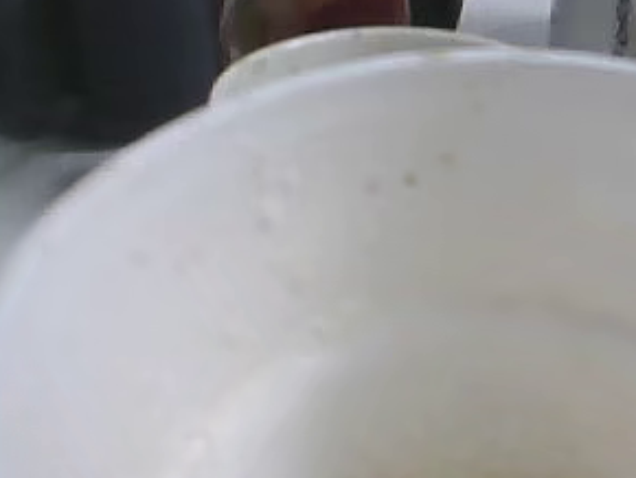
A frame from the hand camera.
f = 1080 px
> How far is the point at (141, 69) from where the picture was taken (mm)?
389 millimetres
> Is the point at (42, 200) or the point at (325, 40) the nearer one?
The point at (325, 40)
> Tell me which of the point at (104, 36) and the point at (281, 38) is more distant from the lens.
The point at (104, 36)
> which one closer to camera, the point at (233, 33) or the point at (128, 108)?
The point at (233, 33)
> how far is the point at (325, 40) from the point at (104, 36) in real life
(in mm)
143 millimetres
> How far is the point at (233, 33) located from the point at (42, 200) (mm)?
100 millimetres
> How much is the distance from the point at (281, 38) to the point at (141, 69) (mm)?
93 millimetres
